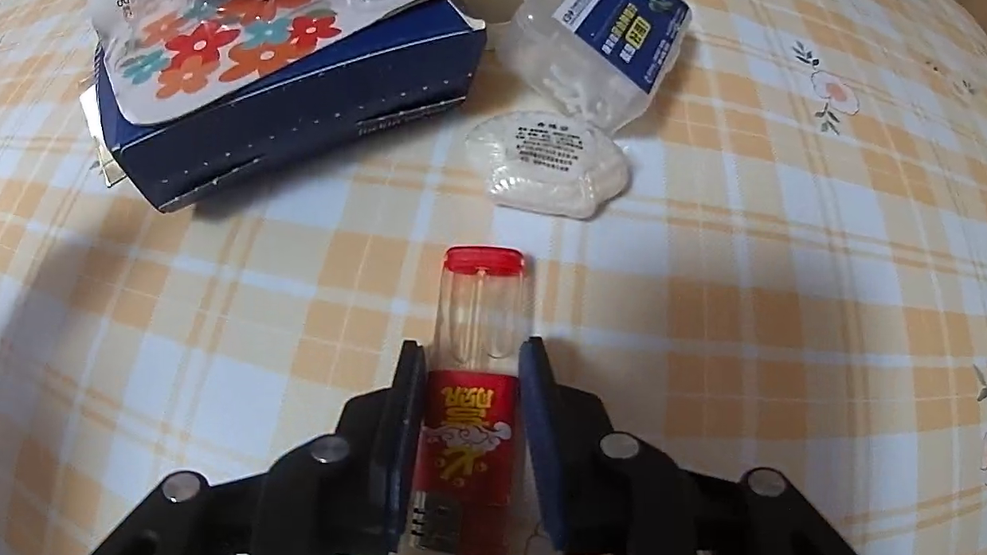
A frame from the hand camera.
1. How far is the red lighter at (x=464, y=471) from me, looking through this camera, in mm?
109 millimeters from the camera.
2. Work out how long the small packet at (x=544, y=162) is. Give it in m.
I make the small packet at (x=544, y=162) about 0.053 meters.
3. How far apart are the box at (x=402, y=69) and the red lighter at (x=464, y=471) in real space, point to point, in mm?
It's about 114 millimeters.
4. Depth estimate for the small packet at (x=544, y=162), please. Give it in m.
About 0.147 meters.
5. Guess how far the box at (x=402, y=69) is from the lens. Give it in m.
The box at (x=402, y=69) sits about 0.141 meters away.
